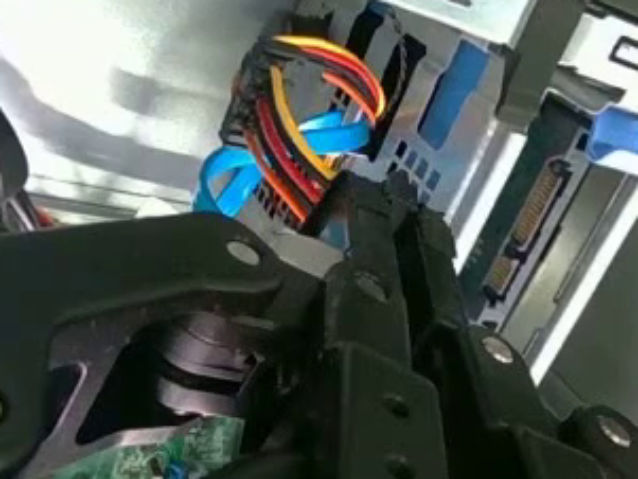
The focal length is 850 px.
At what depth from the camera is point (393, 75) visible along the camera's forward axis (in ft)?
0.818

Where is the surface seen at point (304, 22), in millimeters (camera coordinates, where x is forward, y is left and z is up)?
(290, 5, 74)

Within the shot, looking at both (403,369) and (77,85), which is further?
(77,85)

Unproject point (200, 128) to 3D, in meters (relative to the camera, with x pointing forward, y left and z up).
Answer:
(0.328, 0.046, 0.043)

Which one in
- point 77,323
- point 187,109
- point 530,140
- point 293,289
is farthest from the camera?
point 187,109

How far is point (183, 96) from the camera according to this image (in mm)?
320

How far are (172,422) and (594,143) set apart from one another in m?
0.125

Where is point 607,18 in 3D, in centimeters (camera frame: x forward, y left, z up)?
(16.2, -5.5, 4.2)

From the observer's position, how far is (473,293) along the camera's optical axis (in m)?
0.214

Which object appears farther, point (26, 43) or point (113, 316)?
point (26, 43)

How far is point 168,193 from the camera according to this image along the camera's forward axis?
0.339m

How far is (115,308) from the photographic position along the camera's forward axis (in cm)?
9.2

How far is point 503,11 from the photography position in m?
0.153

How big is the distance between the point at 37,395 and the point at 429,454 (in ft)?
0.129

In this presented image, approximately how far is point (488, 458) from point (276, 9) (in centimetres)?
23.8

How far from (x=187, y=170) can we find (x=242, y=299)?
229 mm

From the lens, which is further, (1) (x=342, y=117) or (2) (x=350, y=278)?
(1) (x=342, y=117)

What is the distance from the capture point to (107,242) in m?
0.100

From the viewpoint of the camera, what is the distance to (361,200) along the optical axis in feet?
0.497

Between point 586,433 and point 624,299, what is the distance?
0.561 ft

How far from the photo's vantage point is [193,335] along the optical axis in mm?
112

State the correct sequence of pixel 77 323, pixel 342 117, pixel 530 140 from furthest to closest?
1. pixel 342 117
2. pixel 530 140
3. pixel 77 323

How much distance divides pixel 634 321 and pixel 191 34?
0.597 ft
